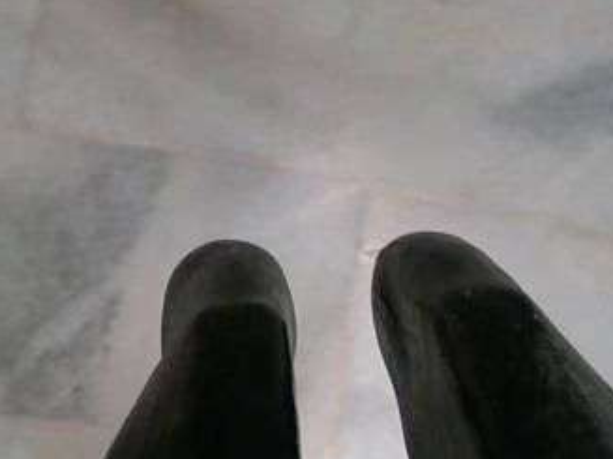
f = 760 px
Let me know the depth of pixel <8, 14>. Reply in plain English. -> Its depth is about 25.6 in.
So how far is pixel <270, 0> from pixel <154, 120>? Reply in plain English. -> The distance is about 6.0 in.
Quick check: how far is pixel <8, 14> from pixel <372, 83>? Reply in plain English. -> It's about 13.1 in.
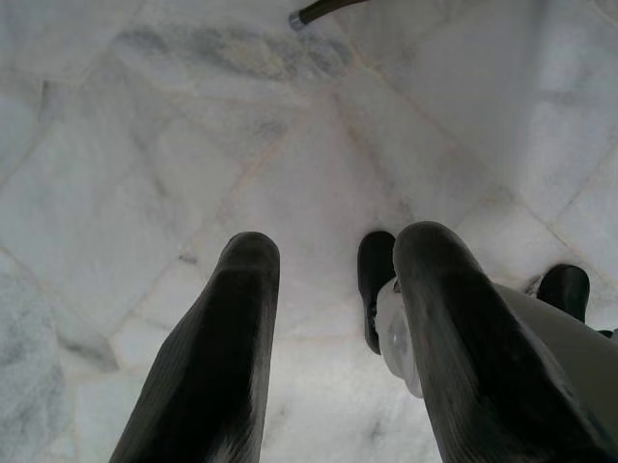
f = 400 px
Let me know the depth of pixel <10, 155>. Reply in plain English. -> Its depth is about 26.4 in.
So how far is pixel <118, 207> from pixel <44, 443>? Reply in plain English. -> The distance is about 17.4 in.
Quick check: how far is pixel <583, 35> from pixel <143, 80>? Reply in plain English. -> It's about 27.9 in.
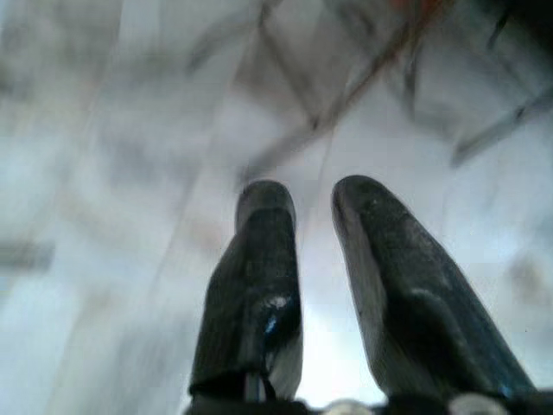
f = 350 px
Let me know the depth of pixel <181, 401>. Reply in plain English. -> Its depth is about 24.4 in.
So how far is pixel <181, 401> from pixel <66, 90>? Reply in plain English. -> The distance is about 31.8 in.
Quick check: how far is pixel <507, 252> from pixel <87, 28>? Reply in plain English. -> It's about 51.5 in.
